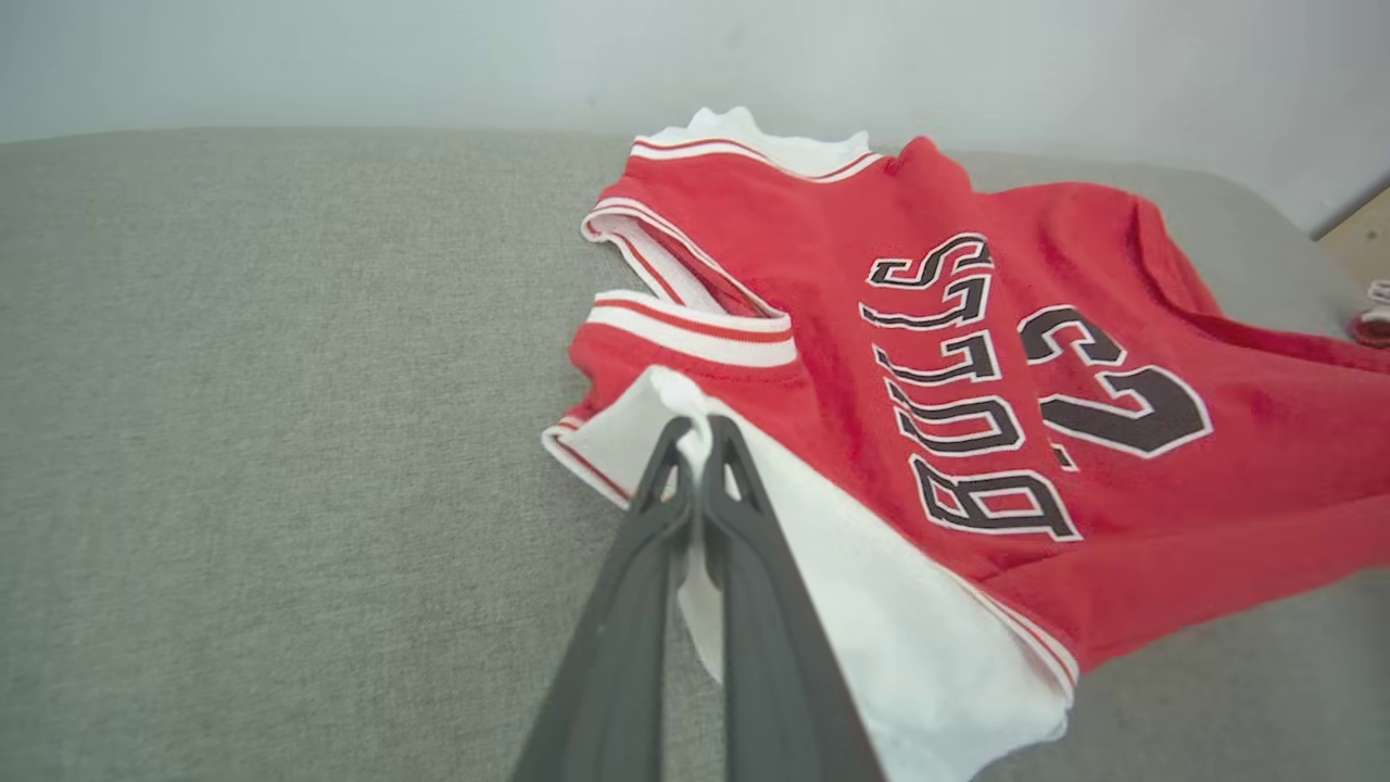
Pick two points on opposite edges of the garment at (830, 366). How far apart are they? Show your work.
Actual size ≈ 27.4 cm
Opposite edges: (591, 211), (1216, 616)
Size in pixels = √((1216 - 591)² + (616 - 211)²) = 745 px
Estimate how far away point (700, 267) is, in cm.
23.3
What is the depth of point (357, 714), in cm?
13.6
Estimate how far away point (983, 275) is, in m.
0.24
